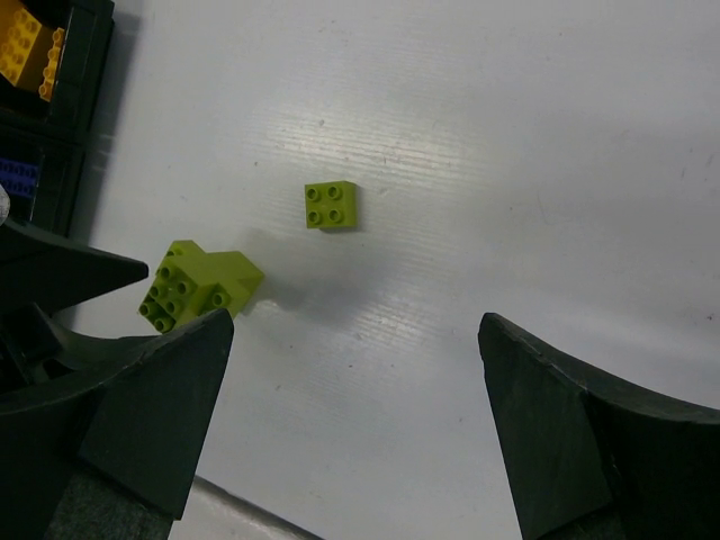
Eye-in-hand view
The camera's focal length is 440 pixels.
Is the list [the lime-green brick at (331, 208), the lego at (59, 36)] already sorted by image x from smallest to largest, with x growing rightward? Answer: no
Which side of the frame, right or left, is free of the lego at (59, 36)? Answer: right
